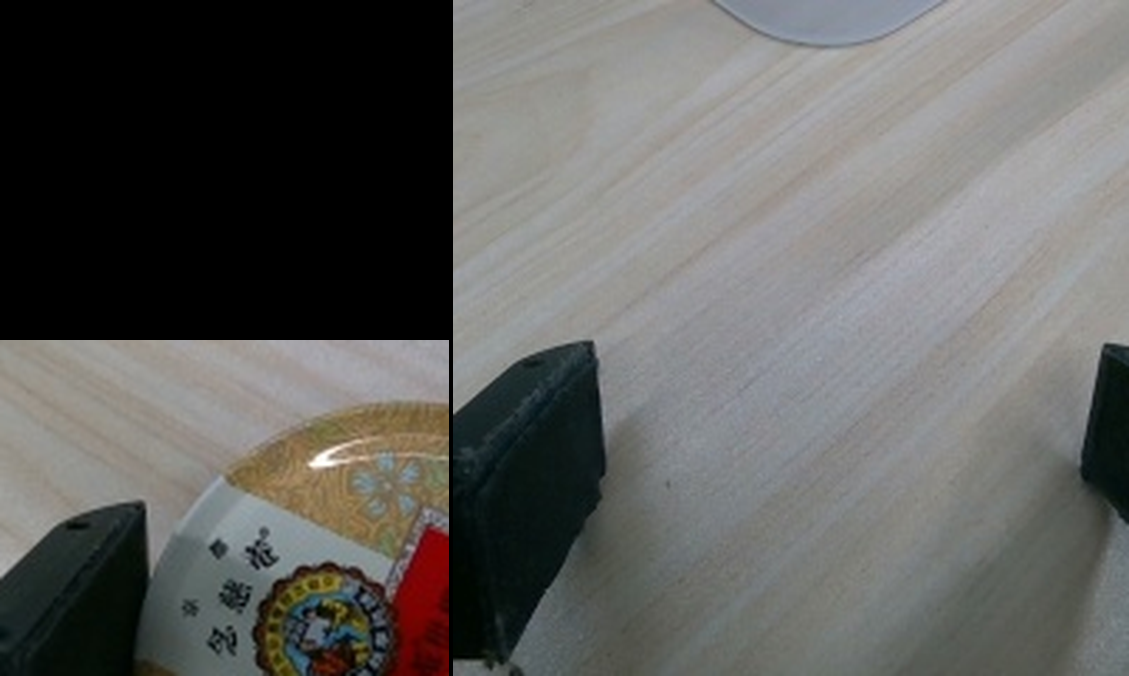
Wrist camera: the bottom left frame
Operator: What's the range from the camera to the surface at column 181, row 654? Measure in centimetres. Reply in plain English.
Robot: The estimated depth of the surface at column 181, row 654 from the camera is 8.0 centimetres.
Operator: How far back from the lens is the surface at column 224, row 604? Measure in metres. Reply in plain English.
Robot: The distance from the camera to the surface at column 224, row 604 is 0.079 metres.
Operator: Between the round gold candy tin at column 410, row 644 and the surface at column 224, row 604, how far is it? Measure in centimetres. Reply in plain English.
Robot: A straight line from the surface at column 224, row 604 to the round gold candy tin at column 410, row 644 would be 2.0 centimetres long.
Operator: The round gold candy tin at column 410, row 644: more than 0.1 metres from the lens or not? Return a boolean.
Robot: False
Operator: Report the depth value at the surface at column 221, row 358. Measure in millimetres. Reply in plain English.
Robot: In camera coordinates, the surface at column 221, row 358 has a depth of 121 millimetres.
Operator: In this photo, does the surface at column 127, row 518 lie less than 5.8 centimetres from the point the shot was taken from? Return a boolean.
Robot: False
